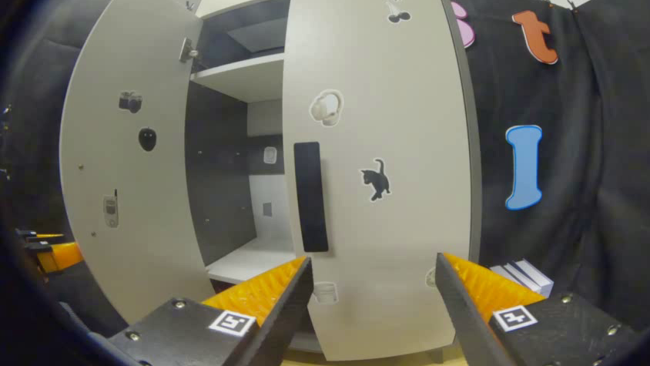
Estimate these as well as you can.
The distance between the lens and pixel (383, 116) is 354 millimetres.
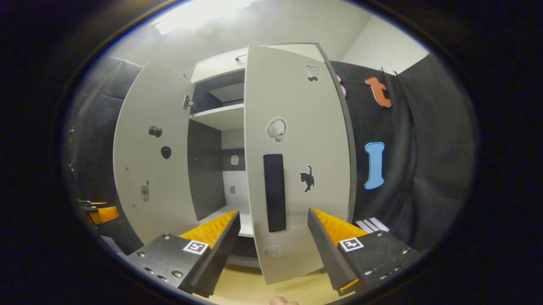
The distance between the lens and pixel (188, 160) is 454 millimetres.
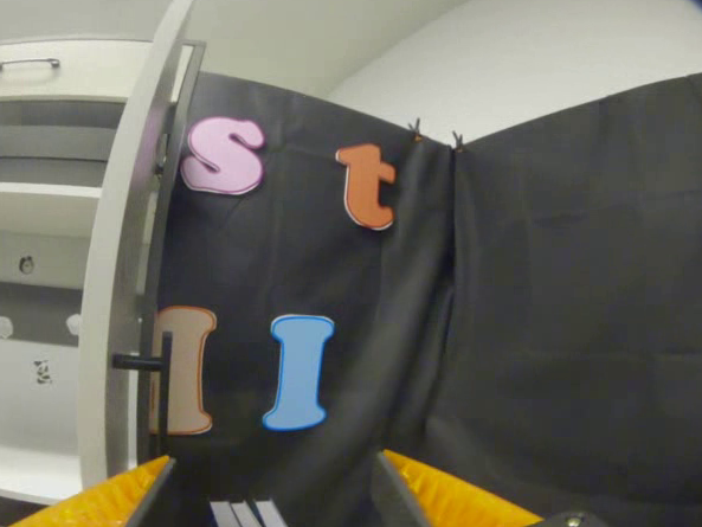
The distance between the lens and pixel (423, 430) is 966 millimetres.
